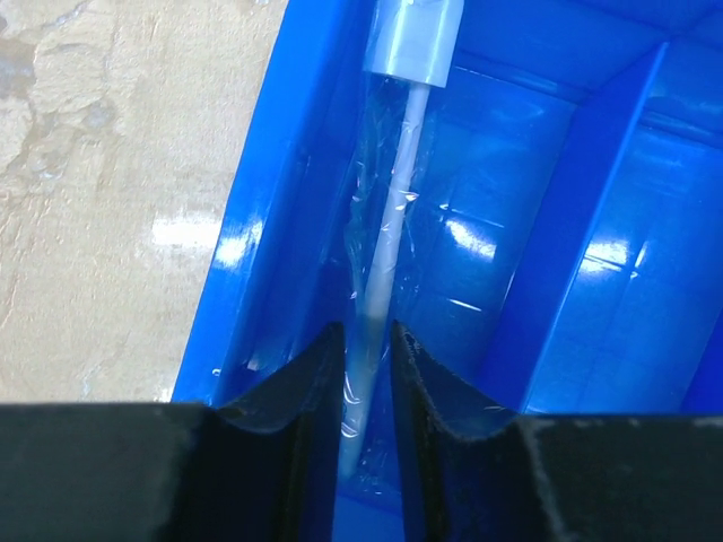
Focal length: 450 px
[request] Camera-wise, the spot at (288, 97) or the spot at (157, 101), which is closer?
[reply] the spot at (288, 97)
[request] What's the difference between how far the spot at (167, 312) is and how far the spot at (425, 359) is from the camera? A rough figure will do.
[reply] 9 centimeters
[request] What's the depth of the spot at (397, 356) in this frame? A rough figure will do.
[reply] 11 centimeters
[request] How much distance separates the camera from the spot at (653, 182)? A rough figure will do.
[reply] 17 centimeters
